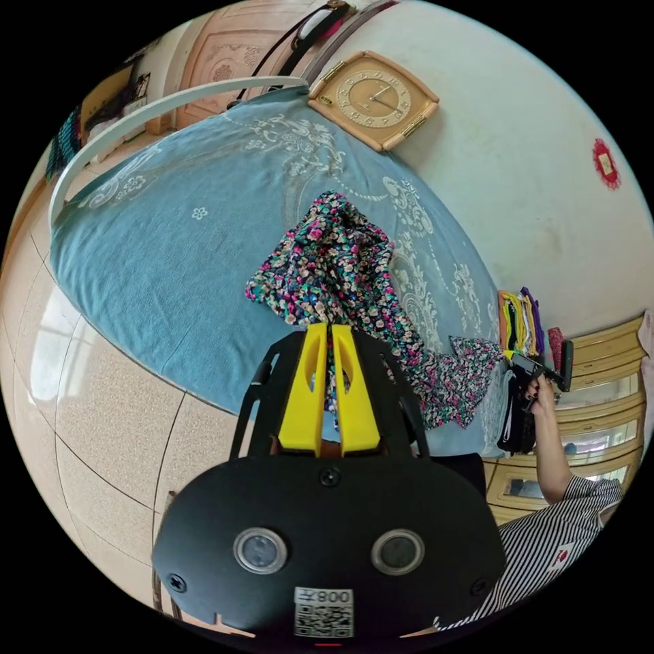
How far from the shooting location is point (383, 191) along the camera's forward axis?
519 millimetres

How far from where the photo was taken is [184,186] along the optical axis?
0.230 metres

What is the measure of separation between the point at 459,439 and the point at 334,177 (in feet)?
3.011

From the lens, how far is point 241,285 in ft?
0.877

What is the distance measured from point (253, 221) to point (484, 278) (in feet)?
4.075

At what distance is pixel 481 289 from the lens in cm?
84.5

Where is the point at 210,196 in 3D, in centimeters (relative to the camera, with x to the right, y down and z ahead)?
(-21.6, -24.5, 25.5)

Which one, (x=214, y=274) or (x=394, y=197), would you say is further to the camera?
(x=394, y=197)

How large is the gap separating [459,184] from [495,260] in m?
0.580

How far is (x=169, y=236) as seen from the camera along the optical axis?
216 mm

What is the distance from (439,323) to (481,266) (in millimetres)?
802

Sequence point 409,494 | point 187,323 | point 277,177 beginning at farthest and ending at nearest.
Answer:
point 277,177 → point 187,323 → point 409,494

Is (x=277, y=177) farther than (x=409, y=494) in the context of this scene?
Yes

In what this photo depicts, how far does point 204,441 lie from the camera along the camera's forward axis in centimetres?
68.6

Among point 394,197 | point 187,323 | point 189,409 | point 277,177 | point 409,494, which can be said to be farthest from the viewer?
point 189,409

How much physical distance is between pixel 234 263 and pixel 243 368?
160 mm

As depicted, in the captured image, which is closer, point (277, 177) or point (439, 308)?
point (277, 177)

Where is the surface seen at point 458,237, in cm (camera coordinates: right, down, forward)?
(67.1, -49.2, 79.5)

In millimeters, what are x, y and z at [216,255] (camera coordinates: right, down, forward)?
(-175, -119, 254)

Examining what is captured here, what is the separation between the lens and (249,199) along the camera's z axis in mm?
292

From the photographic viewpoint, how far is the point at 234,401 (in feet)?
0.791

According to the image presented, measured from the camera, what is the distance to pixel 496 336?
887mm

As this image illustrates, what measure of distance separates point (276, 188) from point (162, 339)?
351mm
